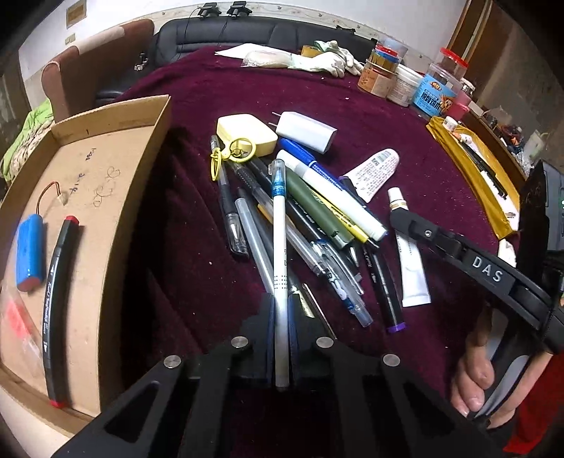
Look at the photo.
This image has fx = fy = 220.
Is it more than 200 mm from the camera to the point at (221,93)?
Yep.
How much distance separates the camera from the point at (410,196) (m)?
0.227 m.
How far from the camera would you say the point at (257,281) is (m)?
0.142 m.
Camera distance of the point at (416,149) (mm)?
301 mm.
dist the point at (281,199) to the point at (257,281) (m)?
0.058 m.
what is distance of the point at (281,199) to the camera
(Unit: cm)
14.5 cm.
